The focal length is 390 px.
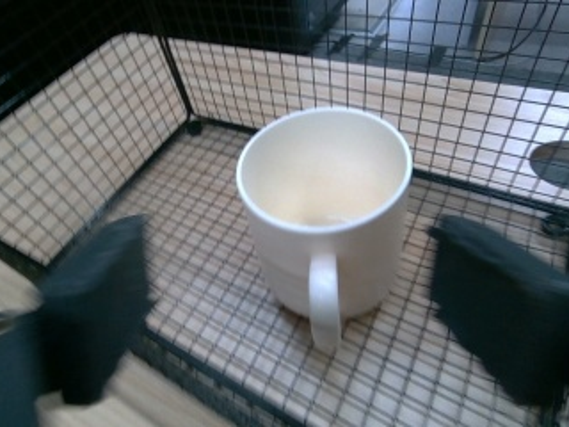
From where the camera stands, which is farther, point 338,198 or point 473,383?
point 338,198

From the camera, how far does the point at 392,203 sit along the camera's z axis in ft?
0.529

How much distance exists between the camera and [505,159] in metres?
0.292

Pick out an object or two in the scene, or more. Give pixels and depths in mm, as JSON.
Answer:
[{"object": "mug", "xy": [322, 212], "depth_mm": 261}, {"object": "handle", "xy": [324, 301], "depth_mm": 154}]

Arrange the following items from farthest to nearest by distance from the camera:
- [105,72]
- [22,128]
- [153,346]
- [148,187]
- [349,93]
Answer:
1. [105,72]
2. [22,128]
3. [349,93]
4. [148,187]
5. [153,346]

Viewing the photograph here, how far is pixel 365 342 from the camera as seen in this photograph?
0.726 feet

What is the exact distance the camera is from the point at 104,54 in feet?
1.680

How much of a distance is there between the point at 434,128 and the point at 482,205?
0.273ft

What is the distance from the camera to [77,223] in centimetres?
31.5

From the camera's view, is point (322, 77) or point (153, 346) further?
point (322, 77)

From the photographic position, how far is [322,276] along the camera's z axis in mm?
157

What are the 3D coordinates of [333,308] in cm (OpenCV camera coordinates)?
(1.9, 3.8, 15.5)

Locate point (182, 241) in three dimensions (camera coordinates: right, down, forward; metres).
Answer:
(-0.077, 0.021, 0.286)

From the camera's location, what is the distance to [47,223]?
32.0 centimetres

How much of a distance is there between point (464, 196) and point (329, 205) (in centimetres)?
9.7

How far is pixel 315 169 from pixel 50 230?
232 mm

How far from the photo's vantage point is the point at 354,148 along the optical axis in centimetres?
22.0

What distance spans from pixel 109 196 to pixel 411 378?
0.892 ft
